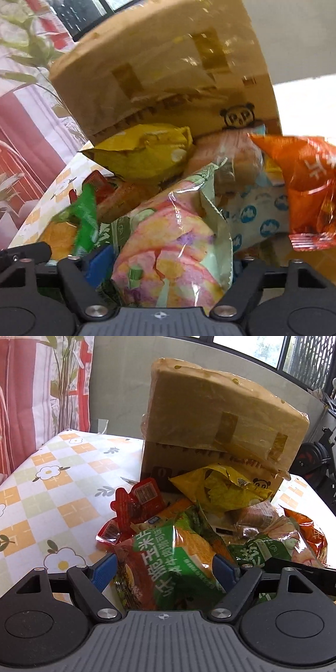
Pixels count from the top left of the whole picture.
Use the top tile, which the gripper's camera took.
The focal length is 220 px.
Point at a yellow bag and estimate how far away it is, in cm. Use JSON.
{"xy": [144, 153], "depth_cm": 23.3}
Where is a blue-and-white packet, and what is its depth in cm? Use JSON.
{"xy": [259, 217], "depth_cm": 17.8}
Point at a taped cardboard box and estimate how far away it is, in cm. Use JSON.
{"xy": [162, 74], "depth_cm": 23.9}
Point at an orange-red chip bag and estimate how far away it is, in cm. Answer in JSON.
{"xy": [333, 194], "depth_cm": 11.9}
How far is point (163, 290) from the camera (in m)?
0.094
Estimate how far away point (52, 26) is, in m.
0.601
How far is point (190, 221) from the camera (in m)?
0.116
